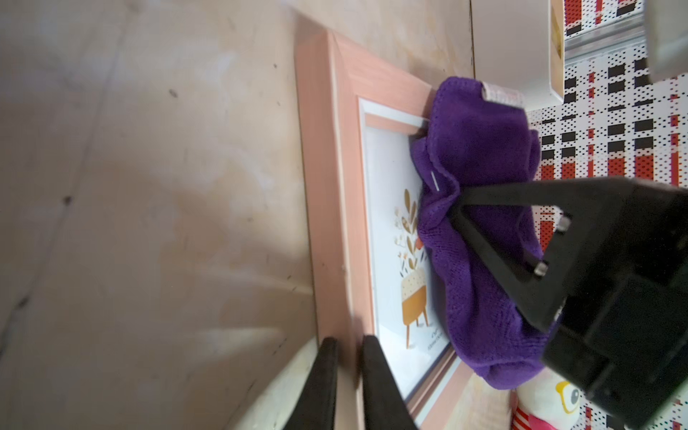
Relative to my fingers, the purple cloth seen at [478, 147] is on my right.
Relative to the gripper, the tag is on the right.
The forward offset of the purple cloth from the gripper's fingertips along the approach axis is 8.6 cm.
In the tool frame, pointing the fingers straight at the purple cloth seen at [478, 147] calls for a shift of 8.2 cm right and 5.5 cm up.
